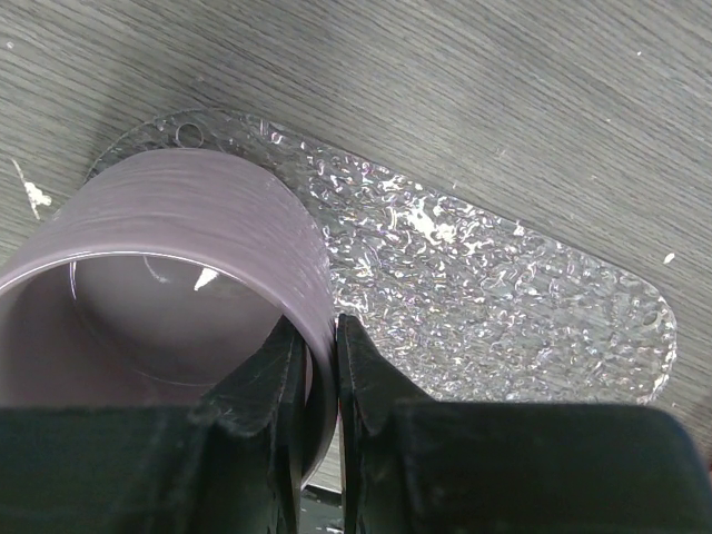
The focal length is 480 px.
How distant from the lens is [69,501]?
0.029m

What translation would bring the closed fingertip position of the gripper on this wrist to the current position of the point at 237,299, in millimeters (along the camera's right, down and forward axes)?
(-34, -5, 30)

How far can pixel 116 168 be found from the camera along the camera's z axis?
148 millimetres

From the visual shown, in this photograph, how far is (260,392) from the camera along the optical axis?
83 millimetres

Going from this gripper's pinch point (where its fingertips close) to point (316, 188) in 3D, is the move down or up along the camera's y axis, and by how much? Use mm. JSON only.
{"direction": "up", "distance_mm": 49}

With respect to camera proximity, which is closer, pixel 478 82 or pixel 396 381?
pixel 396 381

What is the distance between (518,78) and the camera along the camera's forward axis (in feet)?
0.618

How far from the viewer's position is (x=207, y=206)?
0.121 m

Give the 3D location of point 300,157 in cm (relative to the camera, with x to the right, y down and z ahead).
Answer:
(-2.2, -4.3, 18.8)

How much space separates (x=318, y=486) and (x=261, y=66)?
21.2cm

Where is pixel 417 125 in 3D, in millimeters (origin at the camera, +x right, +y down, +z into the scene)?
(24, -55, 190)

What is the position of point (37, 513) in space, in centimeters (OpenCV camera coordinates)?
(-2.0, 1.5, 2.9)

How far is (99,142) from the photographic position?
0.174m

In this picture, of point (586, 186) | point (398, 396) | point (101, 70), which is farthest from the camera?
point (586, 186)

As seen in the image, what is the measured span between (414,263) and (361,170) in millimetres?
48

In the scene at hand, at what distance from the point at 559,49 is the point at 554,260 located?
89 millimetres

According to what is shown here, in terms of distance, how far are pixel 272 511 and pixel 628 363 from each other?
23.8 cm

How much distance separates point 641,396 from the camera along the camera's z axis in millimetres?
265

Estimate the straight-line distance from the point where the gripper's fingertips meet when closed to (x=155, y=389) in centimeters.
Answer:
7.4

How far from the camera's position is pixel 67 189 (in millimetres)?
179

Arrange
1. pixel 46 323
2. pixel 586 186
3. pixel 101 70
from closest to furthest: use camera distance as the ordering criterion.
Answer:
pixel 46 323
pixel 101 70
pixel 586 186

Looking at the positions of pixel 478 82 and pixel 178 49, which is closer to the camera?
pixel 178 49

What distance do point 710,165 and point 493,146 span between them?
0.100 meters

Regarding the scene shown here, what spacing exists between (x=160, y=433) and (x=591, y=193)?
21.7cm

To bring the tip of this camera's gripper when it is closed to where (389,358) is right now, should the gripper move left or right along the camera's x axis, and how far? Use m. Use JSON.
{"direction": "right", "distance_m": 0.027}

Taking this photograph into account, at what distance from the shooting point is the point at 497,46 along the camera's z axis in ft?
0.599

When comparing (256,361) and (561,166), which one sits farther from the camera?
(561,166)
